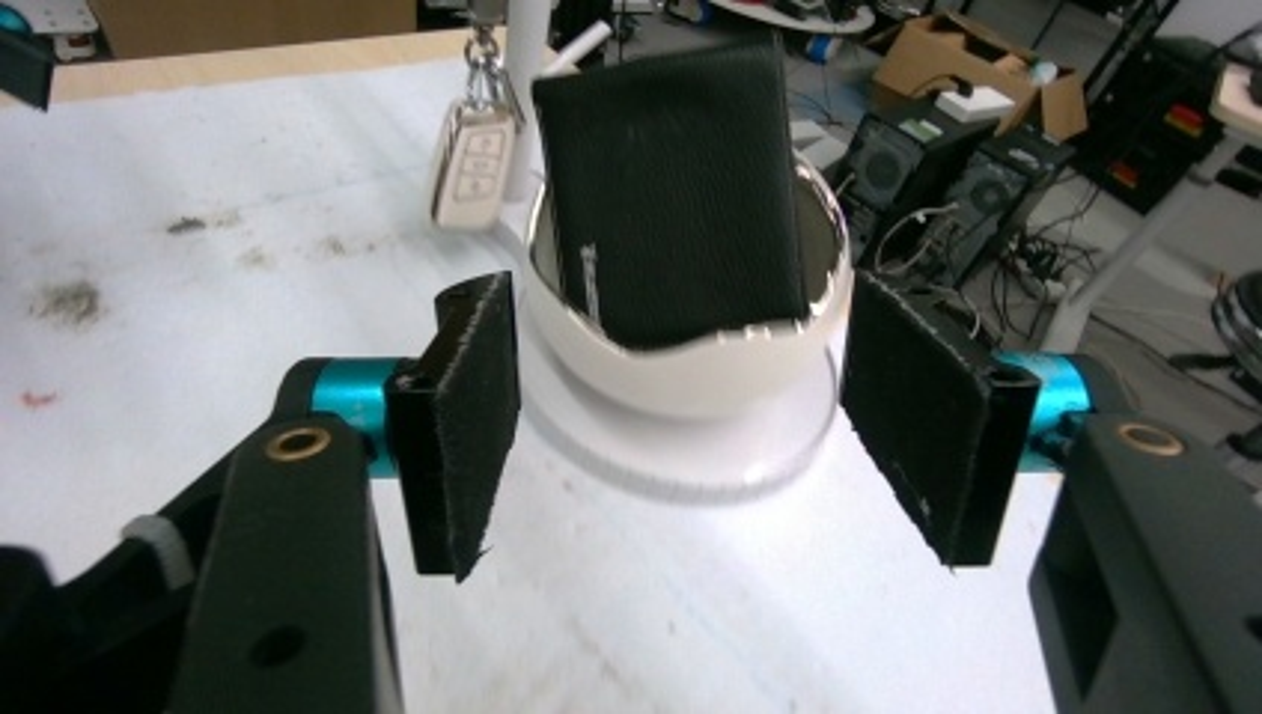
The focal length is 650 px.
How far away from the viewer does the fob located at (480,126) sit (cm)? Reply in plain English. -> The fob located at (480,126) is at a depth of 31.7 centimeters.
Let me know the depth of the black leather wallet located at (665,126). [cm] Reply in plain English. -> From the lens, the black leather wallet located at (665,126) is about 24.2 centimeters away.
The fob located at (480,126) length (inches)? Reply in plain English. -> The real-world length of the fob located at (480,126) comes to approximately 2.6 inches.
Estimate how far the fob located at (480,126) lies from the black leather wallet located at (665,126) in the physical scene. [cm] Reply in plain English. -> The distance from the black leather wallet located at (665,126) to the fob located at (480,126) is 11.8 centimeters.
